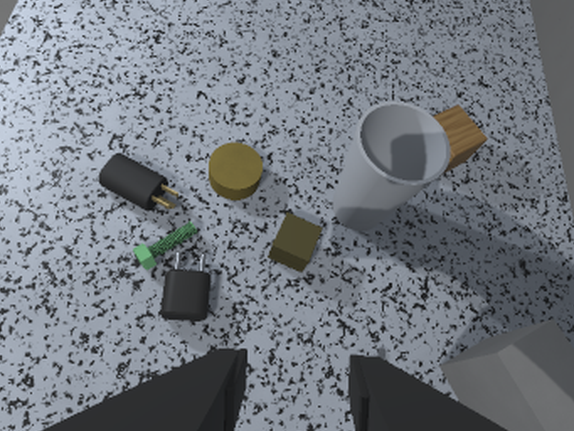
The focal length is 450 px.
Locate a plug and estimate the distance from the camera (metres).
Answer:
(186, 293), 0.332 metres

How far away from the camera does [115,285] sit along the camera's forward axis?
0.351 metres

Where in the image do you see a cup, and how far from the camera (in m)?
(394,150), 0.369 m

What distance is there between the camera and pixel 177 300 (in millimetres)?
329

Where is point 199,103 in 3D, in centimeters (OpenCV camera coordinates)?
(-8.5, -10.8, 43.2)

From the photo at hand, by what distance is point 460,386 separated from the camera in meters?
0.346

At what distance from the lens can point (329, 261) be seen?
38.7cm

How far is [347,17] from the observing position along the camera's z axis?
1.681ft

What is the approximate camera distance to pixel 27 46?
428mm

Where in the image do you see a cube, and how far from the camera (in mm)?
(295, 243), 354 mm

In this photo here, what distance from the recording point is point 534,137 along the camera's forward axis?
19.00 inches

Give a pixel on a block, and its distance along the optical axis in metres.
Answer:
(547, 403), 0.283 metres

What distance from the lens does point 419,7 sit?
53.9cm

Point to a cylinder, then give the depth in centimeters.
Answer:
(234,170), 38.4 centimeters

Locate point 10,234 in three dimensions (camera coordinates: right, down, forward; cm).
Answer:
(-21.8, 1.5, 35.4)

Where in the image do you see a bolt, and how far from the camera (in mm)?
[164, 244], 356 mm

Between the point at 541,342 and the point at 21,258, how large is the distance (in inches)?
15.06
